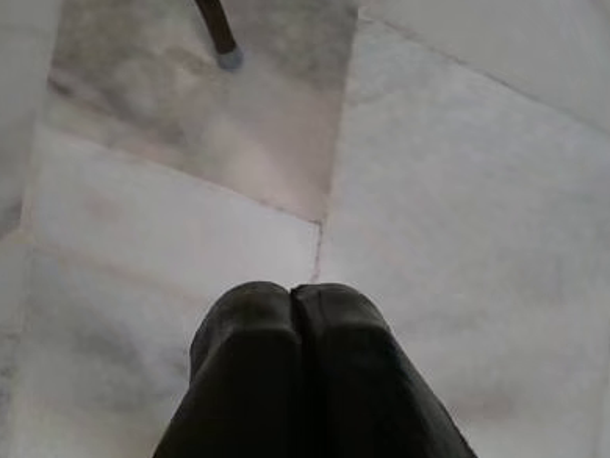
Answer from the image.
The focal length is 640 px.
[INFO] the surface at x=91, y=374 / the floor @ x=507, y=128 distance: 503mm
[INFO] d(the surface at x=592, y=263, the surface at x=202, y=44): 471mm
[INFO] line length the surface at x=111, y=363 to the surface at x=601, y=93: 592mm
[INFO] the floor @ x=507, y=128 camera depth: 696mm
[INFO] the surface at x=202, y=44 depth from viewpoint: 662mm
